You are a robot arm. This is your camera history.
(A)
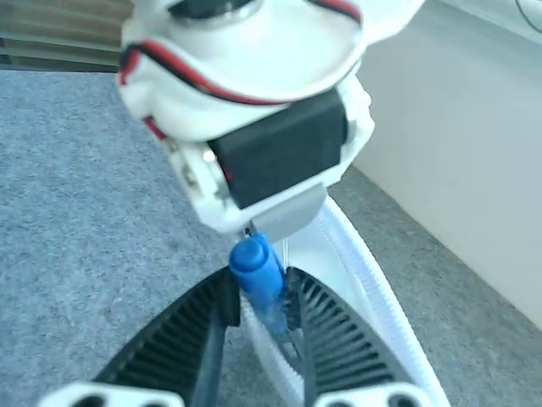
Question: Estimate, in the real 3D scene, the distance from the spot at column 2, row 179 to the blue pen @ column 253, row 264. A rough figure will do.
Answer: approx. 34 cm

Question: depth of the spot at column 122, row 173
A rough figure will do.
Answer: approx. 40 cm

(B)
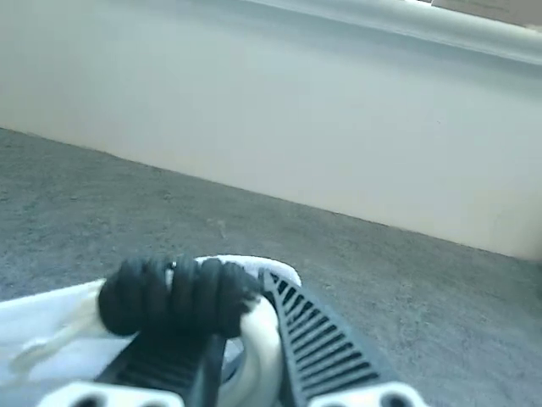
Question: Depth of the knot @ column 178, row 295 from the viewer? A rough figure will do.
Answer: approx. 10 cm

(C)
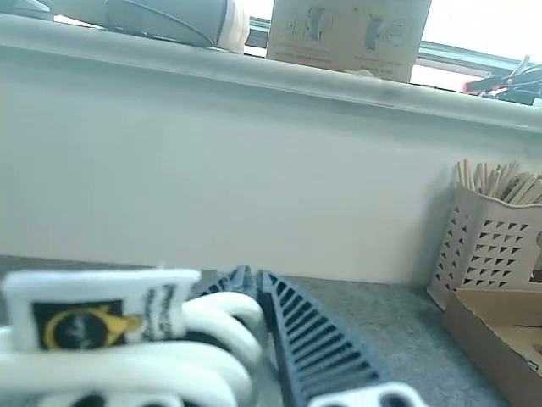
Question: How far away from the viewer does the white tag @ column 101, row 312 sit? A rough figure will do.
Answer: approx. 8 cm

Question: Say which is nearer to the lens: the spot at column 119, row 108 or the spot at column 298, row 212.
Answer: the spot at column 119, row 108

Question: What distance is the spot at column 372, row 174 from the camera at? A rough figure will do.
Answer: approx. 56 cm

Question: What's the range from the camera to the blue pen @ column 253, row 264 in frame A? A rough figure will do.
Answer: approx. 11 cm

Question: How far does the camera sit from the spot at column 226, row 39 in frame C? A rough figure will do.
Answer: approx. 48 cm

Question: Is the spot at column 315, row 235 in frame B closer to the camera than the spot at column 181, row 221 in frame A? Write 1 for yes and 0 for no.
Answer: 0

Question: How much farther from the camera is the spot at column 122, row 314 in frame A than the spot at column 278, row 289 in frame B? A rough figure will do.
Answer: 16 cm

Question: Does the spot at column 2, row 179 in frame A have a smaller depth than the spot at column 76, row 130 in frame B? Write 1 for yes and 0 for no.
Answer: 1

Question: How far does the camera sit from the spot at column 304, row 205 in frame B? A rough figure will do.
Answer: approx. 54 cm

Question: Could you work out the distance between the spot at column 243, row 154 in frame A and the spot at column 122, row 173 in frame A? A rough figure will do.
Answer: approx. 35 cm

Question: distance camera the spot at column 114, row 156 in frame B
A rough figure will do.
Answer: approx. 56 cm

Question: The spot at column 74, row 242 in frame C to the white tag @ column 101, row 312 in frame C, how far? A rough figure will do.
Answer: approx. 49 cm

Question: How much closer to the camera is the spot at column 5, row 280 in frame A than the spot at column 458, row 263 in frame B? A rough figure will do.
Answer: 20 cm

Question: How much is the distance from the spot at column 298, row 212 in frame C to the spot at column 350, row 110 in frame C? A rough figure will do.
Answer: approx. 16 cm

